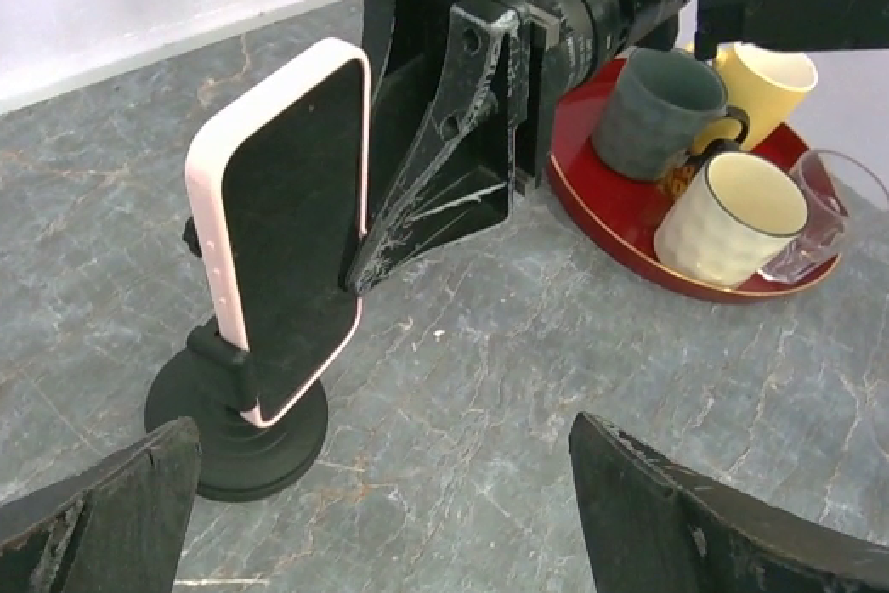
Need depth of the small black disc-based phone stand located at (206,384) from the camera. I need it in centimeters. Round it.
26 cm
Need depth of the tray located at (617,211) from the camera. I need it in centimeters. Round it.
59 cm
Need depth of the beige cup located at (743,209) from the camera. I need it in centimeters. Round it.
50 cm
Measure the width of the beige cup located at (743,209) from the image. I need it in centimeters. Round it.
8 cm
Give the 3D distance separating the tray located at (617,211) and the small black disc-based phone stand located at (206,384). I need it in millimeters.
453 mm
